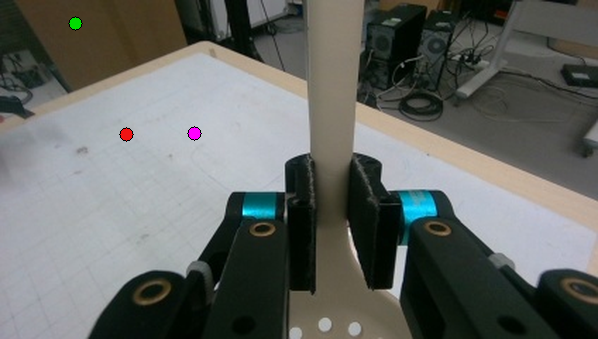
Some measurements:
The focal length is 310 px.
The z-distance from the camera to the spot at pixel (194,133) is 19.7 inches.
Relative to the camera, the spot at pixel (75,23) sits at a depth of 63.6 inches.
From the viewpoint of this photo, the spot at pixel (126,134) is 20.2 inches away.
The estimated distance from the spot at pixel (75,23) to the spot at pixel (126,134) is 62.7 inches.
